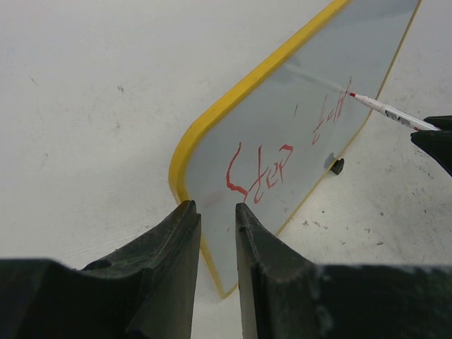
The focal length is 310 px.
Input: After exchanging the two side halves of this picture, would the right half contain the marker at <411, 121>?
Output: no
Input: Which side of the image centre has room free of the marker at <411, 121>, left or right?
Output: left
